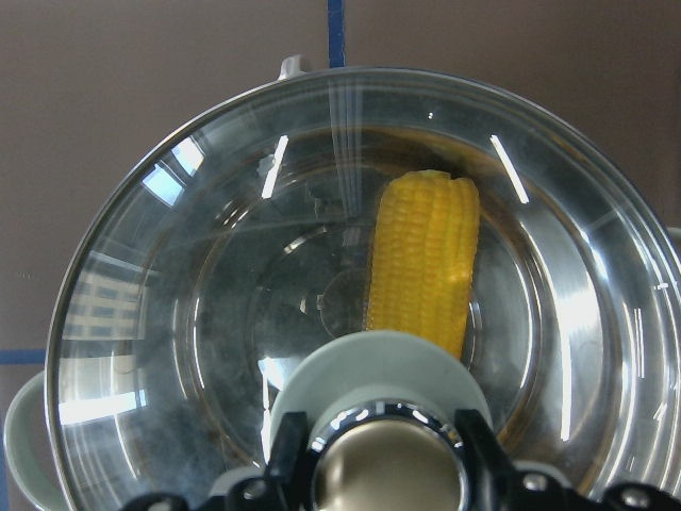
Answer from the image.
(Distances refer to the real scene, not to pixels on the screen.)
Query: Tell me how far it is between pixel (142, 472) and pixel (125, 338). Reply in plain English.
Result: I get 5.7 centimeters.
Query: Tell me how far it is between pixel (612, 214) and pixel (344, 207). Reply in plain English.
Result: I get 13.4 centimeters.
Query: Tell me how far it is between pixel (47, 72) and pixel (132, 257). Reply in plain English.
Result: I get 19.4 centimeters.
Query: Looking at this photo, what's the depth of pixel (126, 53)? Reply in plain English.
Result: Its depth is about 31.2 centimeters.
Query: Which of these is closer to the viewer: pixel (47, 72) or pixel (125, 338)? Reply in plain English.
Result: Pixel (125, 338) is the nearer one.
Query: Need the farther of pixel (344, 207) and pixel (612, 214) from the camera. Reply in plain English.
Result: My answer is pixel (344, 207).
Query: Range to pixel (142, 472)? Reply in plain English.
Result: Roughly 20.8 centimeters from the viewpoint.
